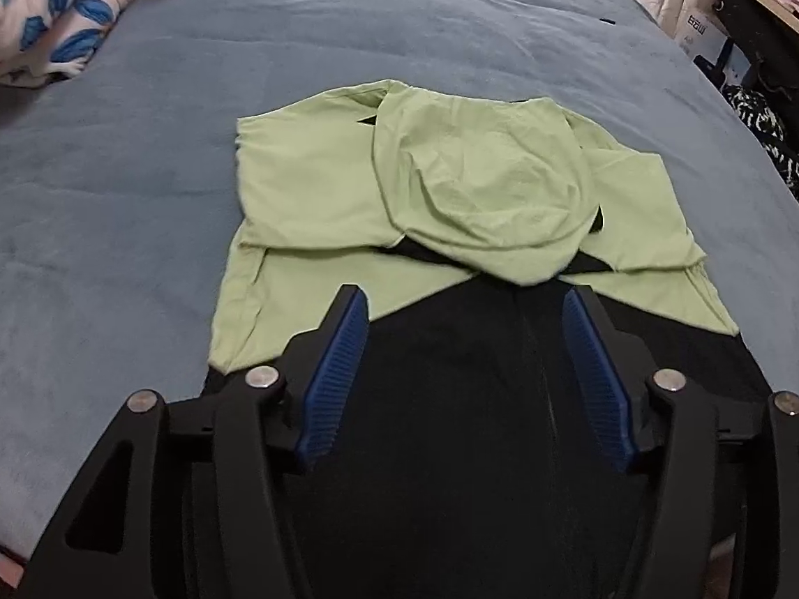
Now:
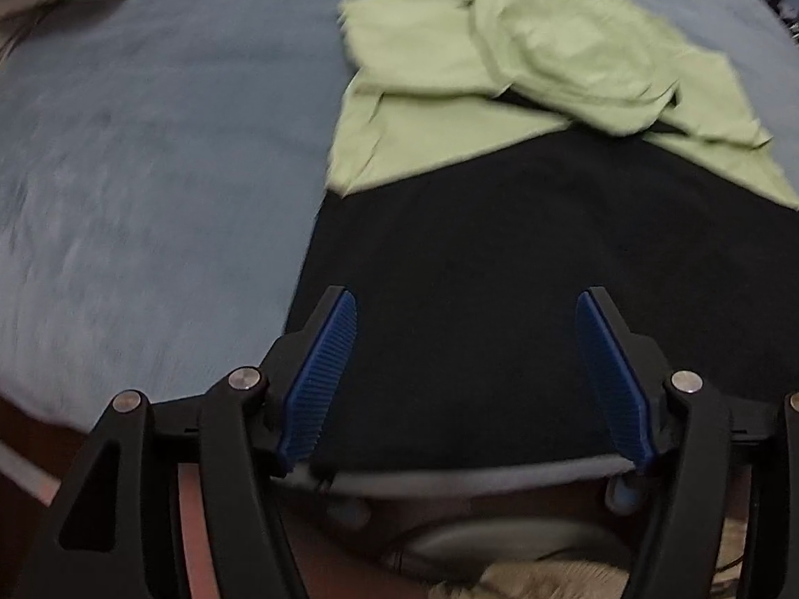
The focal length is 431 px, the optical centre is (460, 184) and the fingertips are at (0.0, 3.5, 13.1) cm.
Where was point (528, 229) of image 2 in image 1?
[415, 411]
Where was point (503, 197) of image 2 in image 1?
[389, 376]
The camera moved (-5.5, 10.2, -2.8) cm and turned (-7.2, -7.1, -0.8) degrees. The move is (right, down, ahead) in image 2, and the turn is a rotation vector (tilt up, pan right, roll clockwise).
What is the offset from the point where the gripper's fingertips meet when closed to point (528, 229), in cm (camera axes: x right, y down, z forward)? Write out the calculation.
Same point in image 1: (415, 411)
Lens distortion: too large to triangulate
Depth by eye ≈ 35.2 cm
Right of the camera = (x − centre x) × depth ÷ focal length = (528 − 460) × 35.2 ÷ 431 = 5.6 cm
Down from the camera = (y − centre y) × depth ÷ focal length = (229 − 184) × 35.2 ÷ 431 = 3.7 cm
From the fingertips = (right, down, depth) − fingertips = (5.6, 3.7, 35.2) − (0.0, 3.5, 13.1) = (5.6, 0.2, 22.1) cm
Is that point where the fingertips would close? no
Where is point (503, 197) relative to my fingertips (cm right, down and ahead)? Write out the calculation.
Same point in image 1: (389, 376)
Lens distortion: too large to triangulate
Depth by eye ≈ 36.9 cm
Right of the camera = (x − centre x) × depth ÷ focal length = (503 − 460) × 36.9 ÷ 431 = 3.7 cm
Down from the camera = (y − centre y) × depth ÷ focal length = (197 − 184) × 36.9 ÷ 431 = 1.1 cm
From the fingertips = (right, down, depth) − fingertips = (3.7, 1.1, 36.9) − (0.0, 3.5, 13.1) = (3.7, -2.4, 23.8) cm
Is that point where the fingertips would close? no
